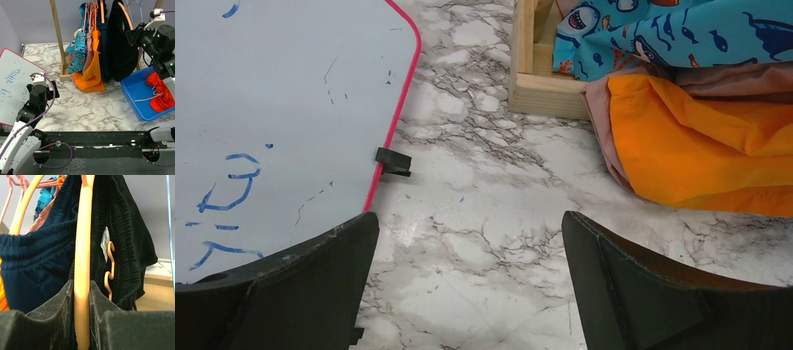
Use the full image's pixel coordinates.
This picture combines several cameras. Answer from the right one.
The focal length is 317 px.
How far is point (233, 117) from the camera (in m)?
0.206
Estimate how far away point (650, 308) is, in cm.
7.3
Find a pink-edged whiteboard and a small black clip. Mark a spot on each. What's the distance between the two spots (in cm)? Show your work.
Pink-edged whiteboard: at (277, 124), depth ≈ 22.6 cm
Small black clip: at (393, 162), depth ≈ 28.4 cm
Gap across the image ≈ 7.1 cm
Depth gap = 28.4 - 22.6 = 5.8 cm
Straight-line distance = √(gap across the image² + depth gap²) = √(7.1² + 5.8²) = 9.2 cm
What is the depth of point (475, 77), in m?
0.373
